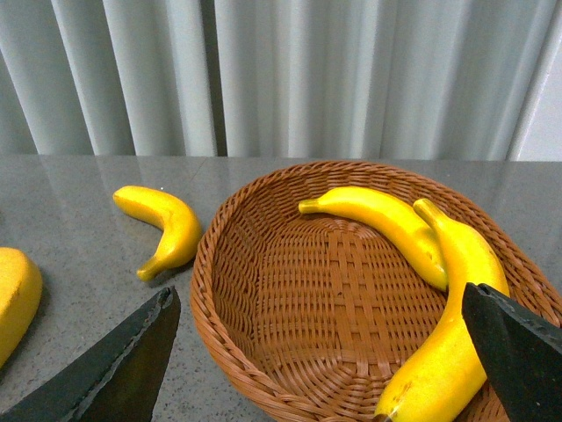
> How far do the fingertips need to slide left or right to match up with the banana at [159, 208] (cm)? Roughly is fine.
left 15
> Moving forward 50cm along where it's aimed, does the hand stay short of the banana at [159, 208]?
No
